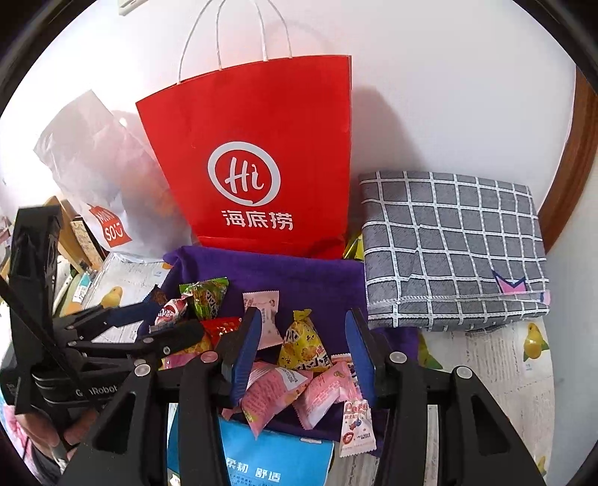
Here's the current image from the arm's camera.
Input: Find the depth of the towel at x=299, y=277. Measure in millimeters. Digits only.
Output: 314
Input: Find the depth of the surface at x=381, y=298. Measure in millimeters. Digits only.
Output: 242
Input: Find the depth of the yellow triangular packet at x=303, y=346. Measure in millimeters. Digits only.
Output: 216
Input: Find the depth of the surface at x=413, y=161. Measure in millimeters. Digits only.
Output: 314
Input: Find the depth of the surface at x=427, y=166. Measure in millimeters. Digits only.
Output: 314
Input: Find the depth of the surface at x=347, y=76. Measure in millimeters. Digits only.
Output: 143
